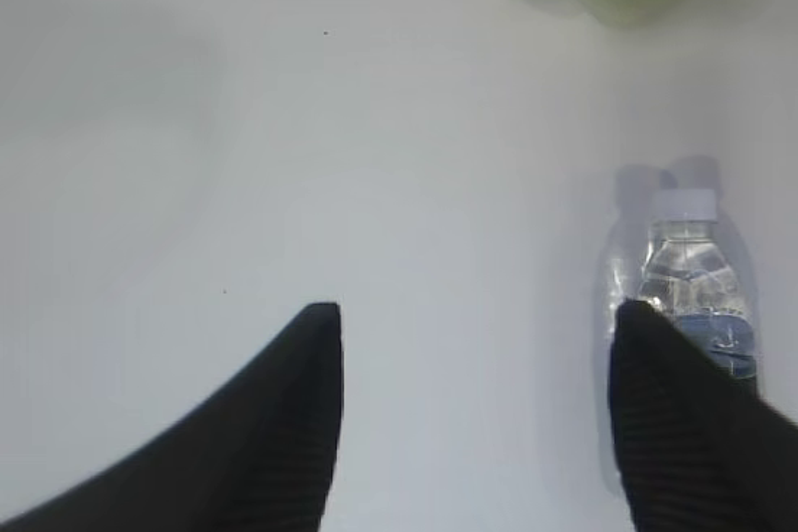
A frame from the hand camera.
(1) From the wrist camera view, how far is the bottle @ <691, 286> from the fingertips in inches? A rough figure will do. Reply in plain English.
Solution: From the fingertips, the distance to the bottle @ <691, 286> comes to 11 inches.
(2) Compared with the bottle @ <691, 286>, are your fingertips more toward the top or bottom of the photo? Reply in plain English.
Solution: The fingertips are nearer the bottom of the photo than the bottle @ <691, 286>.
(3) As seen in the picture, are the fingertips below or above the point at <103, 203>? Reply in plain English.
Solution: The fingertips appear below the point at <103, 203> in the picture.
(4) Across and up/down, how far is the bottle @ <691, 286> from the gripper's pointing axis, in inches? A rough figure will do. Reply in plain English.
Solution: To line the gripper up with the bottle @ <691, 286> in its own frame, it should move 4 inches to the right and 4 inches down.
